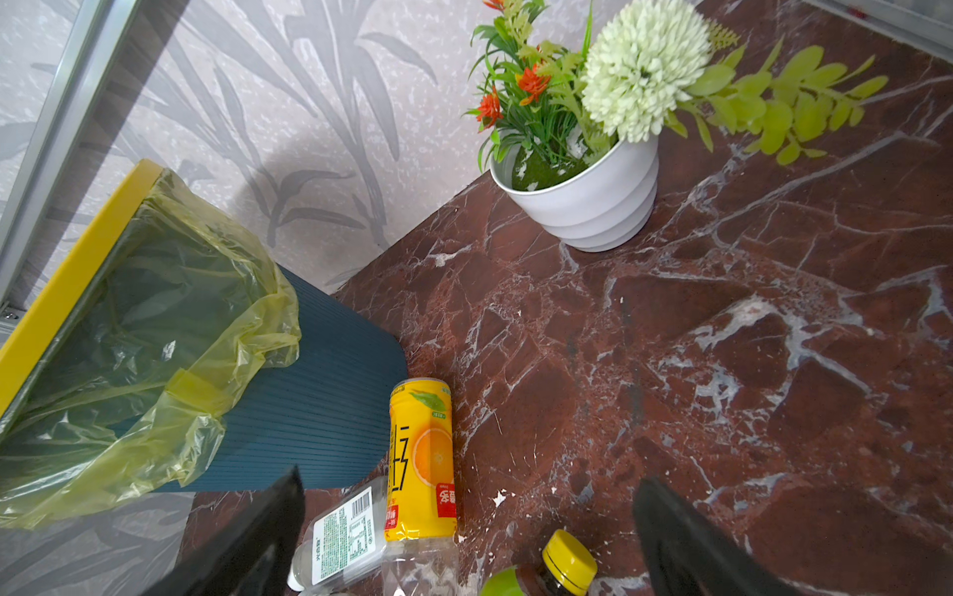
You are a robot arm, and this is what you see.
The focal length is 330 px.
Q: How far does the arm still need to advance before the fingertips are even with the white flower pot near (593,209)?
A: 19.7 centimetres.
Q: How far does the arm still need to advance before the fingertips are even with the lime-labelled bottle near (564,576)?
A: 5.0 centimetres.
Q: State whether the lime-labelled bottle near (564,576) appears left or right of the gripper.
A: Right.
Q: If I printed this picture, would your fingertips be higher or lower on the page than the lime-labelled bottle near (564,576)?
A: Higher.
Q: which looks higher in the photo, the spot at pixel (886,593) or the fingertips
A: The fingertips.
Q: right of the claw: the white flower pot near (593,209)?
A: Yes.
